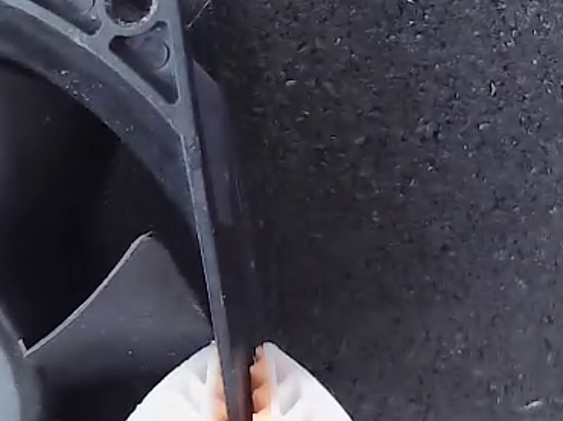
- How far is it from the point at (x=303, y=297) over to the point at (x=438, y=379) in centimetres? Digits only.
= 2.7
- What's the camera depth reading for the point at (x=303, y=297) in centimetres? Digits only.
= 12.7
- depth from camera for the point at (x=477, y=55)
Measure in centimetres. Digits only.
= 11.6
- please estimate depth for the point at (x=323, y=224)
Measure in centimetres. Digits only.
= 12.3
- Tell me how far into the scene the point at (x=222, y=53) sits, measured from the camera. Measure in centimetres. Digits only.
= 11.6
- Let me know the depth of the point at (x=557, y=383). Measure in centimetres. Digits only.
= 13.1
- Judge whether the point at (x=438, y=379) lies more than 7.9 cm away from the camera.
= Yes.
